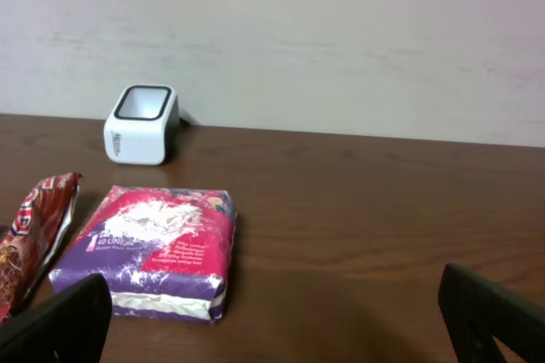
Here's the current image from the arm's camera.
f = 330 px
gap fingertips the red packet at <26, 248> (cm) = 27.7
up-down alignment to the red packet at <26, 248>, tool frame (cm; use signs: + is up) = -9.8
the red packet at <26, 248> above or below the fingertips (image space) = above
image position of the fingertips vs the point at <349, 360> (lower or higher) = higher
